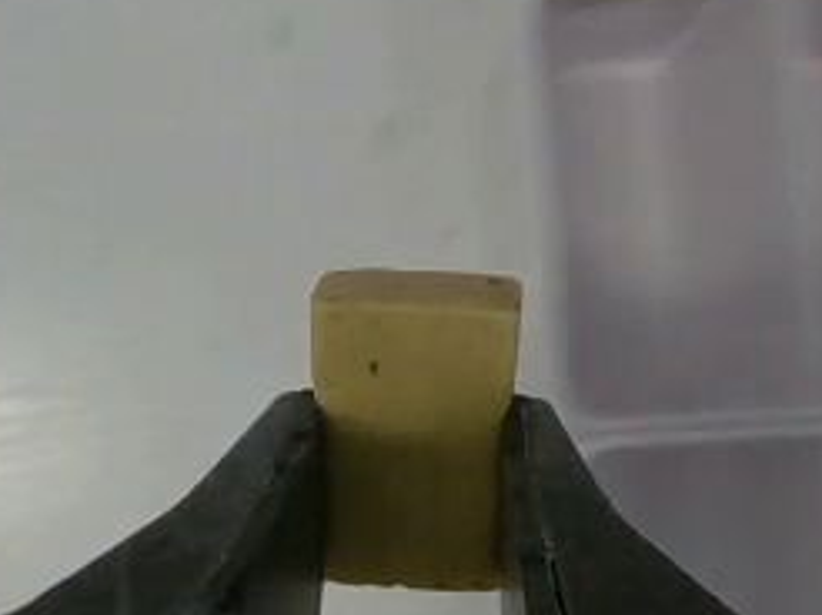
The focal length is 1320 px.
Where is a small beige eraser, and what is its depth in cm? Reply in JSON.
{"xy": [416, 345], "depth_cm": 13.6}
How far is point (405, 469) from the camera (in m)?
0.139
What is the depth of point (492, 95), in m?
0.330
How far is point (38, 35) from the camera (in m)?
0.318
